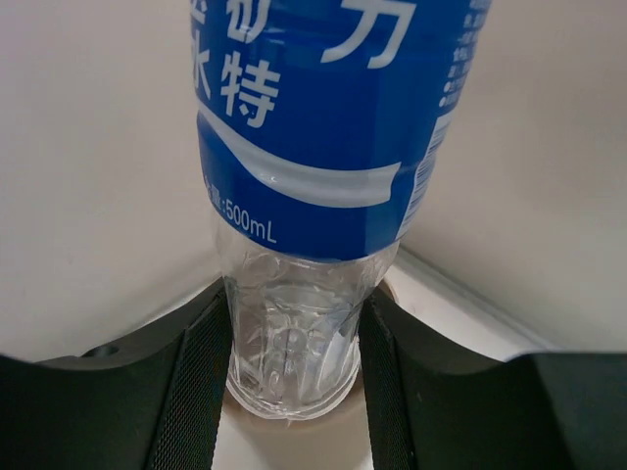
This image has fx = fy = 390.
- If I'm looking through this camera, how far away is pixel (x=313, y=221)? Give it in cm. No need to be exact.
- The depth is 9 centimeters.
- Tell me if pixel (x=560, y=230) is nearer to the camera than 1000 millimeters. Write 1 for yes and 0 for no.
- 1
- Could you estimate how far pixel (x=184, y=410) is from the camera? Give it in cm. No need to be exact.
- It's 9 centimeters away.
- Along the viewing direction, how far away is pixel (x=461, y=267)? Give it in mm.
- Depth: 625 millimeters.
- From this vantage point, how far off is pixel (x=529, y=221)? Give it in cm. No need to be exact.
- Somewhere near 48 centimeters.
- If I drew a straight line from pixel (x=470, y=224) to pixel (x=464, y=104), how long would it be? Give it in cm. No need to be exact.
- It comes to 18 centimeters.
